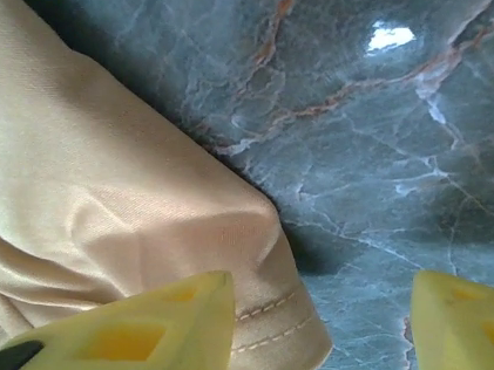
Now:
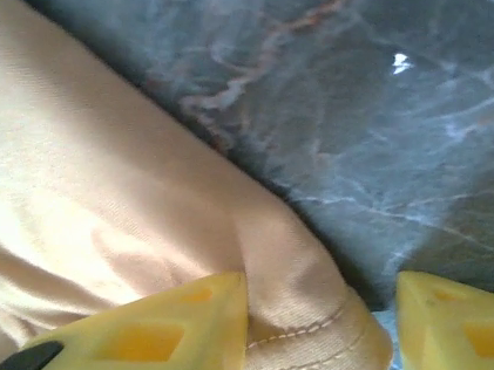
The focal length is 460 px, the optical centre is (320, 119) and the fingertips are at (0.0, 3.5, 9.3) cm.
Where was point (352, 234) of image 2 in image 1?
[316, 248]
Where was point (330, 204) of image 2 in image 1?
[302, 226]
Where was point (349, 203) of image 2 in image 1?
[317, 227]
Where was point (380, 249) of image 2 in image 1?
[336, 260]
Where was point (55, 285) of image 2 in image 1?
[41, 265]
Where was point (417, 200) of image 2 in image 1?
[368, 230]
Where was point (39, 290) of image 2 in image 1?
[24, 269]
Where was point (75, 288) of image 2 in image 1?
[60, 269]
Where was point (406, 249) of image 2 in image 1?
[355, 261]
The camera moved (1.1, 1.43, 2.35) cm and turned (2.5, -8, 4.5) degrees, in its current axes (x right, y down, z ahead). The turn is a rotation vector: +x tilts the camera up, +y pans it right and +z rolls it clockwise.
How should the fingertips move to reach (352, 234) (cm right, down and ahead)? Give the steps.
In image 1: (316, 248)
Lens distortion: small
With the camera's turn undone = (316, 248) rotated by (-2.5, 8, -4.5) degrees = (392, 269)
Disparity in x = 392 - 352 = 40 px
Pixels from centre = 392 - 320 = 72 px
Depth = (focal length * move right - pixels from centre * move ahead) / disparity = (460 * 1.1 - 72 * 2.35) / 40 = (506 - 169.2) / 40 = 336.8 / 40 = 8.4 cm
Right of the camera = (x - centre x) * depth / focal length = (352 - 320) * 8.4 / 460 = 0.6 cm
Down from the camera = (y - centre y) * depth / focal length = (234 - 119) * 8.4 / 460 = 2.1 cm
Offset = (right, down, depth) - fingertips = (0.6, 2.1, 8.4) - (0.0, 3.5, 9.3) = (0.6, -1.4, -0.9) cm
Is that point where the fingertips would close? maybe
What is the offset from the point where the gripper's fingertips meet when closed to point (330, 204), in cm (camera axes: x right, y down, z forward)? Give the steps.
In image 1: (302, 226)
Lens distortion: small
With the camera's turn undone = (302, 226) rotated by (-2.5, 8, -4.5) degrees = (376, 247)
Disparity in x = 376 - 330 = 46 px
Pixels from centre = 376 - 320 = 56 px
Depth = (focal length * move right - pixels from centre * move ahead) / disparity = (460 * 1.1 - 56 * 2.35) / 46 = (506 - 131.6) / 46 = 374.4 / 46 = 8.1 cm
Right of the camera = (x - centre x) * depth / focal length = (330 - 320) * 8.1 / 460 = 0.2 cm
Down from the camera = (y - centre y) * depth / focal length = (204 - 119) * 8.1 / 460 = 1.5 cm
Offset = (right, down, depth) - fingertips = (0.2, 1.5, 8.1) - (0.0, 3.5, 9.3) = (0.2, -2.0, -1.2) cm
Is that point where the fingertips would close? no
